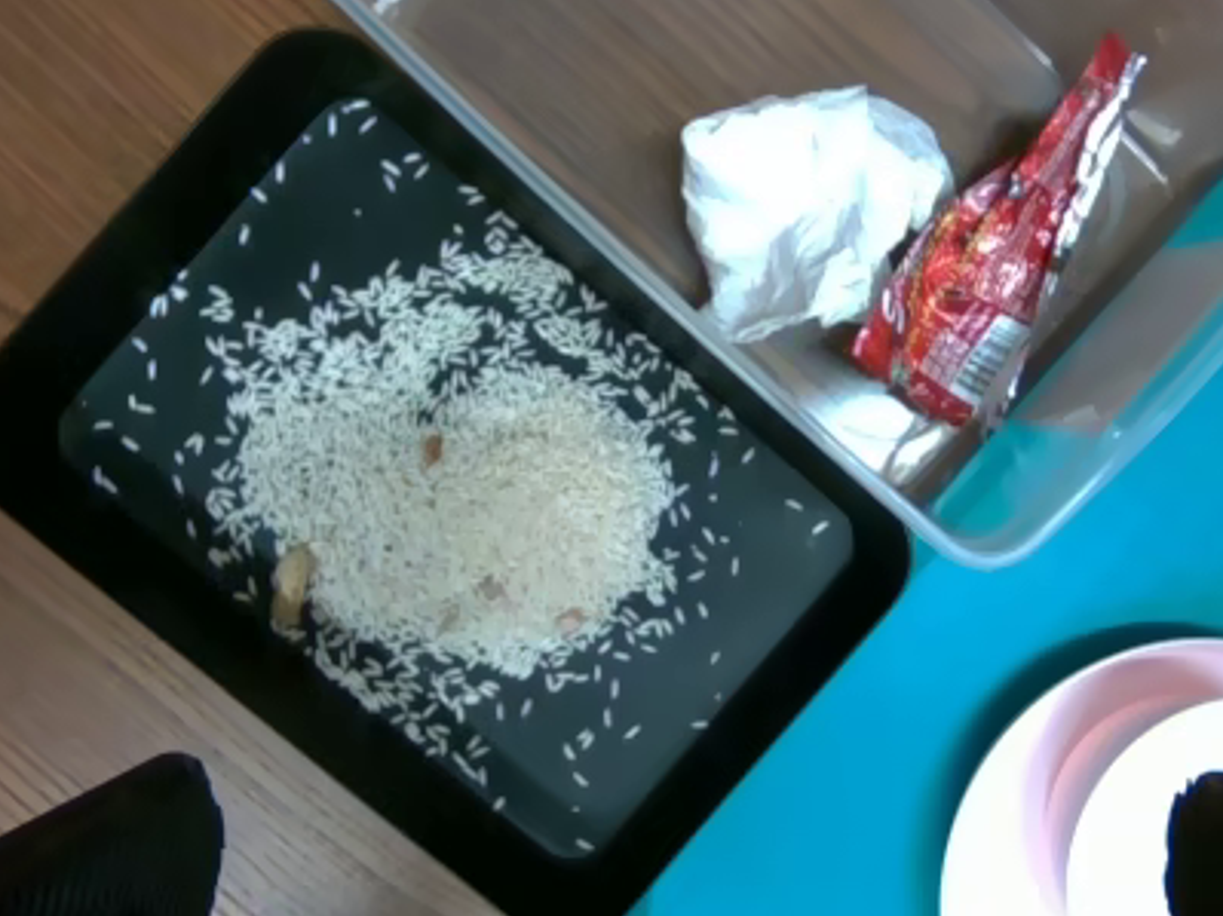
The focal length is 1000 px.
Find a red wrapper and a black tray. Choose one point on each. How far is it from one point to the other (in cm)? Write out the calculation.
Red wrapper: at (1003, 246), depth: about 31.6 cm
Black tray: at (56, 412), depth: about 34.4 cm
Offset in the image plane: about 32.5 cm
Depth offset = 34.4 - 31.6 = 2.8 cm
Straight-line distance = sqrt(offset in the image plane^2 + depth offset^2) = sqrt(32.5^2 + 2.8^2) = 32.6 cm
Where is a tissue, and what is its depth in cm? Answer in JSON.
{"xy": [789, 197], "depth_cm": 31.2}
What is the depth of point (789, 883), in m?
0.370
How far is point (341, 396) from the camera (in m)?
0.352
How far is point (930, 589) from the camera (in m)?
0.368
